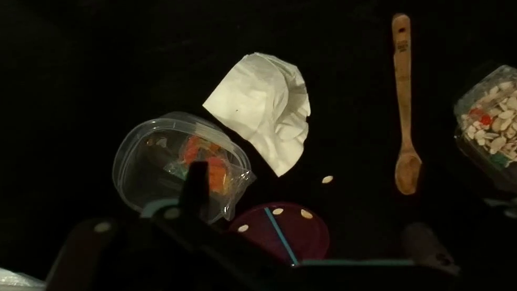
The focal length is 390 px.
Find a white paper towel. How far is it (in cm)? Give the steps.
Pixel: (257, 102)
Opposite edges: (231, 69), (305, 138)
Apparent span = √((305 − 231)² + (138 − 69)²) = 101 px
Actual span ≈ 14.1 cm
Depth = focal length × actual span / apparent span = 390 × 14.1 / 101 = 54.4 cm
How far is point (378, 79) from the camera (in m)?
0.53
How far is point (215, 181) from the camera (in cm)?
52.9
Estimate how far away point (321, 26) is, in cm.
49.3
